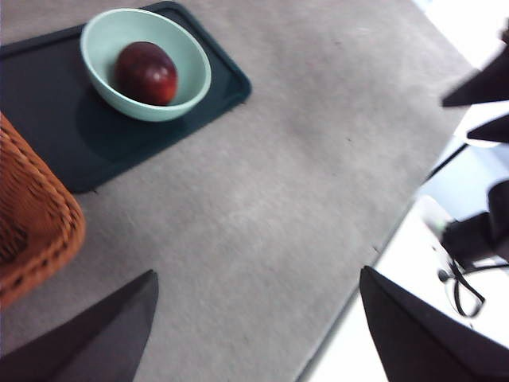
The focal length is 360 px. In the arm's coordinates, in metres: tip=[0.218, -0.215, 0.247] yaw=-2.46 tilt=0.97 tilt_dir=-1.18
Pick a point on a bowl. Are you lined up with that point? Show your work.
Bowl: pixel (115, 28)
Going straight down, the gripper lands at: (156, 359)
Offset right in the image ≈ -0.096 m
Offset up in the image ≈ 0.299 m
Image right, in the arm's axes = (cos(yaw), sin(yaw)) = (cos(-2.46), sin(-2.46)) = (-0.777, -0.630)
Image up, in the arm's axes = (-sin(yaw), cos(yaw)) = (0.630, -0.777)
Move = offset right * image right + offset up * image up = -0.096 * (-0.777, -0.630) + 0.299 * (0.630, -0.777) = (0.263, -0.172) m
New position = tip + move = (0.218, -0.215) + (0.263, -0.172) = (0.481, -0.387) m
Distance to move = sqrt(0.263^2 + (-0.172)^2) = 0.314 m
Lined up (within 0.02 m)? 0.314 >= 0.02, so no
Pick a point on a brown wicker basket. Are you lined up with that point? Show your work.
Brown wicker basket: pixel (41, 218)
Going straight down, the gripper lands at: (156, 359)
Offset right in the image ≈ -0.104 m
Offset up in the image ≈ 0.084 m
Image right, in the arm's axes = (cos(yaw), sin(yaw)) = (cos(-2.46), sin(-2.46)) = (-0.777, -0.630)
Image up, in the arm's axes = (-sin(yaw), cos(yaw)) = (0.630, -0.777)
Move = offset right * image right + offset up * image up = -0.104 * (-0.777, -0.630) + 0.084 * (0.630, -0.777) = (0.134, 0.000) m
New position = tip + move = (0.218, -0.215) + (0.134, 0.000) = (0.352, -0.215) m
Distance to move = sqrt(0.134^2 + 0.000^2) = 0.134 m
Lined up (within 0.02 m)? 0.134 >= 0.02, so no
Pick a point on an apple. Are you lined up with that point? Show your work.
Apple: pixel (145, 71)
Going straight down, the gripper lands at: (156, 359)
Offset right in the image ≈ -0.057 m
Offset up in the image ≈ 0.244 m
Image right, in the arm's axes = (cos(yaw), sin(yaw)) = (cos(-2.46), sin(-2.46)) = (-0.777, -0.630)
Image up, in the arm's axes = (-sin(yaw), cos(yaw)) = (0.630, -0.777)
Move = offset right * image right + offset up * image up = -0.057 * (-0.777, -0.630) + 0.244 * (0.630, -0.777) = (0.198, -0.154) m
New position = tip + move = (0.218, -0.215) + (0.198, -0.154) = (0.416, -0.369) m
Distance to move = sqrt(0.198^2 + (-0.154)^2) = 0.251 m
Lined up (within 0.02 m)? 0.251 >= 0.02, so no
